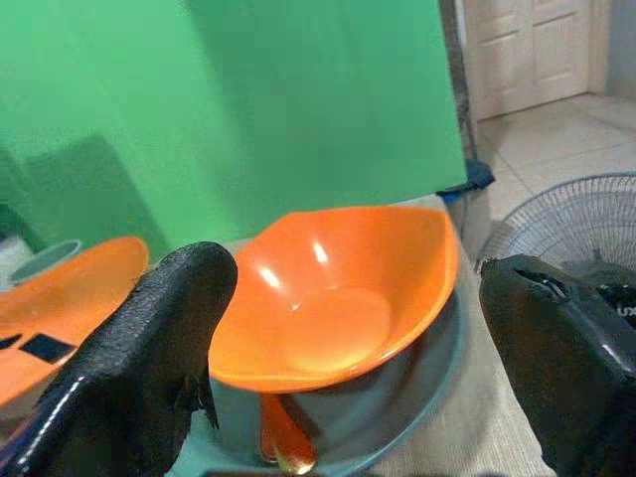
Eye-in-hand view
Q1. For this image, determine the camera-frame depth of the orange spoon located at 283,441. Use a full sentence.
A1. The distance between the lens and the orange spoon located at 283,441 is 21.6 cm.

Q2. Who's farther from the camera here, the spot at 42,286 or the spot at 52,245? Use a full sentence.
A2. Of the spot at 42,286 and the spot at 52,245, the one sitting further away is the spot at 52,245.

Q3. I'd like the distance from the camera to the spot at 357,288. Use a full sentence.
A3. The camera is separated from the spot at 357,288 by 31.8 cm.

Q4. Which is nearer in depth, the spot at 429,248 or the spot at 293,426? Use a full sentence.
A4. Between the spot at 429,248 and the spot at 293,426, the one more in the foreground is the spot at 293,426.

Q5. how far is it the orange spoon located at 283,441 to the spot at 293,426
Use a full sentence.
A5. The orange spoon located at 283,441 and the spot at 293,426 are 1.1 cm apart.

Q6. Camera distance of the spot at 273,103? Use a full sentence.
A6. The distance from the camera to the spot at 273,103 is 41.7 cm.

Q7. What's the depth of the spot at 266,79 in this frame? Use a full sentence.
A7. From the lens, the spot at 266,79 is about 40.4 cm away.

